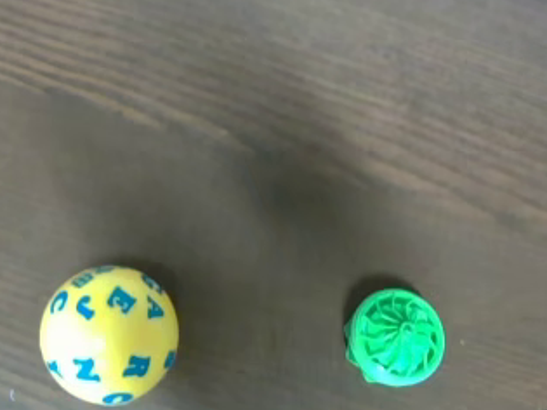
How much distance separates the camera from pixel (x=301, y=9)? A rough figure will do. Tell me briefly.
The z-distance from the camera to pixel (x=301, y=9) is 0.41 meters.
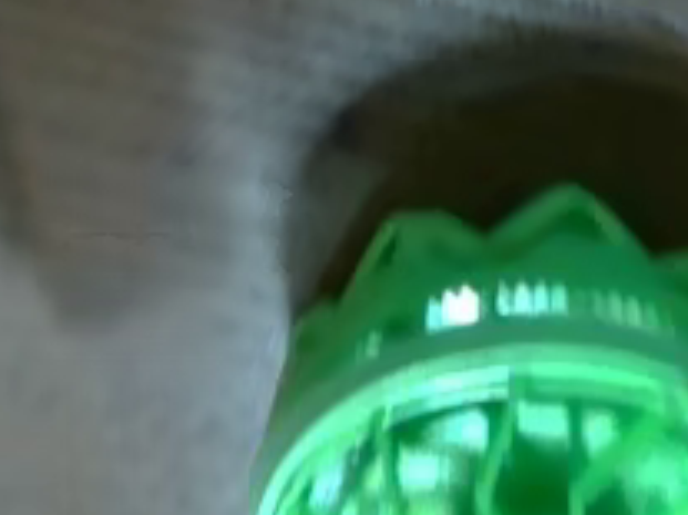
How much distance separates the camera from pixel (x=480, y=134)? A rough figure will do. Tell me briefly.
The z-distance from the camera to pixel (x=480, y=134) is 0.10 meters.
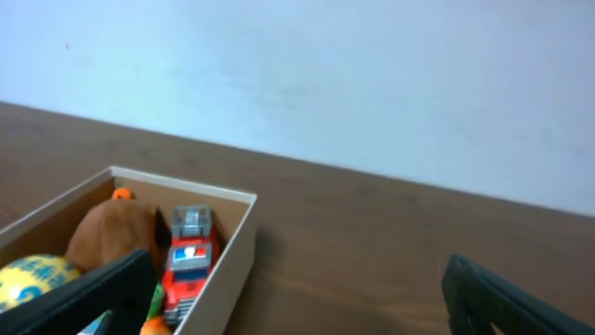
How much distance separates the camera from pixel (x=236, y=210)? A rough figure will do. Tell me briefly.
The z-distance from the camera to pixel (x=236, y=210) is 0.34 meters.
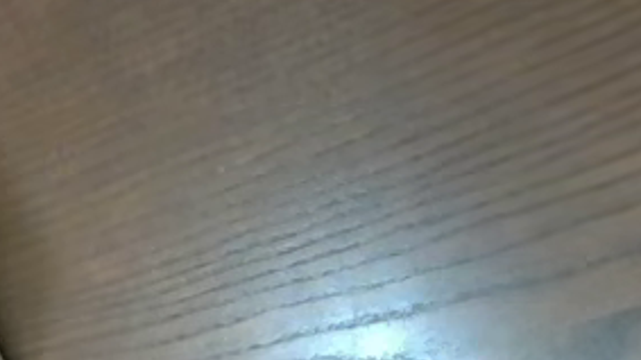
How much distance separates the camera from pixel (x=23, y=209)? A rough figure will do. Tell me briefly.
The z-distance from the camera to pixel (x=23, y=209) is 0.25 meters.
